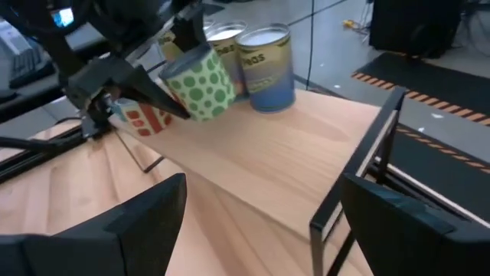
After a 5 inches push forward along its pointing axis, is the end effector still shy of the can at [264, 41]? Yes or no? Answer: yes
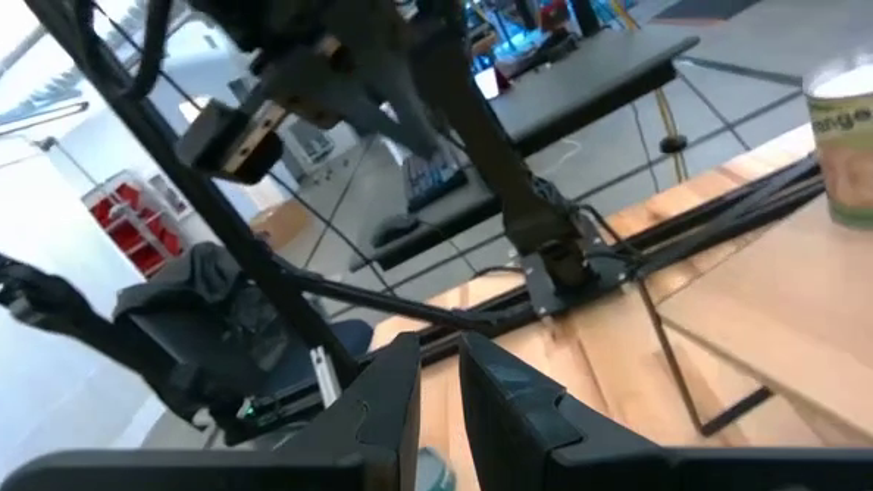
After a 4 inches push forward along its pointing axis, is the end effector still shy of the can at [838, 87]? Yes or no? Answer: yes
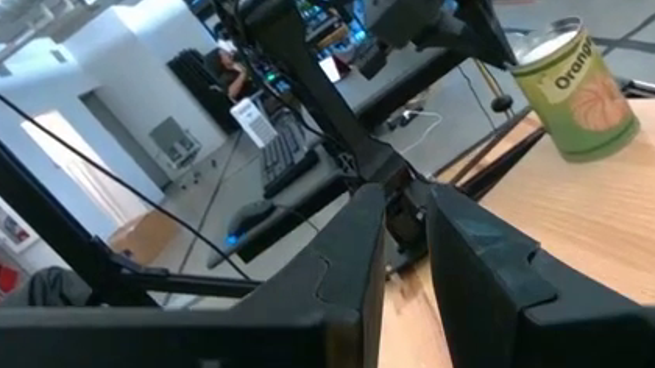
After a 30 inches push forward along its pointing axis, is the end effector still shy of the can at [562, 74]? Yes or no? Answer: no
